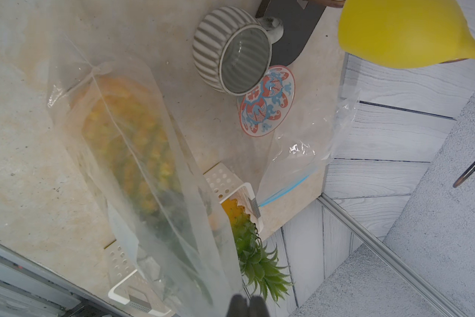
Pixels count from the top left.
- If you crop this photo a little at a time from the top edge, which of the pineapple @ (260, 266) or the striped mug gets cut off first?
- the striped mug
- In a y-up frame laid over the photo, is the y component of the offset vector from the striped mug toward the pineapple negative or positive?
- negative
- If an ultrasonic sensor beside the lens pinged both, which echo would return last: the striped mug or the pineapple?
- the pineapple
